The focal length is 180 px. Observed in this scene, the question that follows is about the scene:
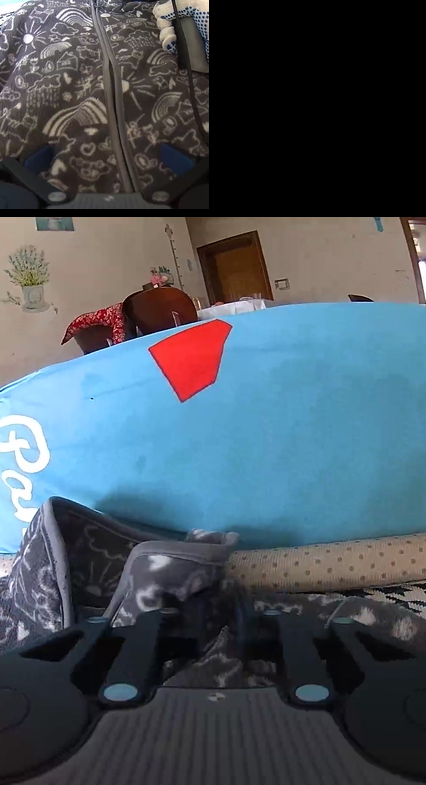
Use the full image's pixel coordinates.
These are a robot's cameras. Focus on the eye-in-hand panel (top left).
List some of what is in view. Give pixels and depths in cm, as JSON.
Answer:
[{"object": "dark grey fleece jacket", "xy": [81, 83], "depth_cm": 19.0}]

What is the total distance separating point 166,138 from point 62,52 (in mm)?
159

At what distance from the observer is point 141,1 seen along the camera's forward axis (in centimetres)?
26.6

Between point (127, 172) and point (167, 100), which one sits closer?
point (127, 172)

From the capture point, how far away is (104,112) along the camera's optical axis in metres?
0.160

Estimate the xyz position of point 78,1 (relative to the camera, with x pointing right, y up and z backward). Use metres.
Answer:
(-0.046, 0.178, -0.264)

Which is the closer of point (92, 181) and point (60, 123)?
point (92, 181)

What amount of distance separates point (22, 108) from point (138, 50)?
0.160 meters

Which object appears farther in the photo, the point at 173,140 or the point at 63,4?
the point at 63,4

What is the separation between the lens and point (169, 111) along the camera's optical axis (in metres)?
0.170

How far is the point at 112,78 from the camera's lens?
0.179 metres

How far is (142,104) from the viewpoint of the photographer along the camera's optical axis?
0.564 feet

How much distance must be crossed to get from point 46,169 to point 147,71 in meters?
0.154

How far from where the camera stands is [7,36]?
0.192m

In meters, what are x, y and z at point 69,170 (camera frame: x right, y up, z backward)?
(-0.026, -0.050, -0.124)

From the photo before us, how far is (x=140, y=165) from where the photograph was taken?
0.440 feet

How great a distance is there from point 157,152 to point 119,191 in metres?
0.047

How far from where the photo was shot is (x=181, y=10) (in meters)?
0.164
